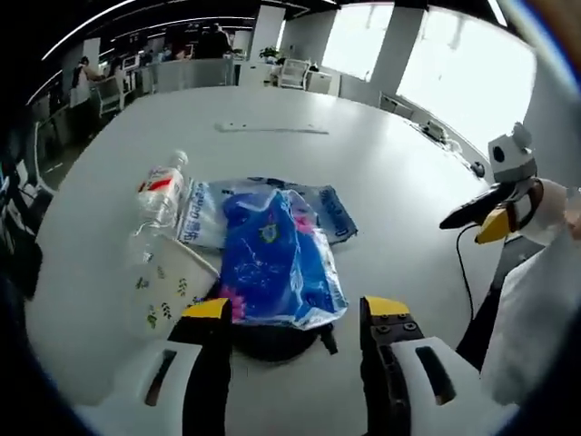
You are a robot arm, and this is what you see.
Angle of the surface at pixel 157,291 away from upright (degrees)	69
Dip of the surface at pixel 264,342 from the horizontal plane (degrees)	21
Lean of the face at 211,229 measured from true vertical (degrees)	82
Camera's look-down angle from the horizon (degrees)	47
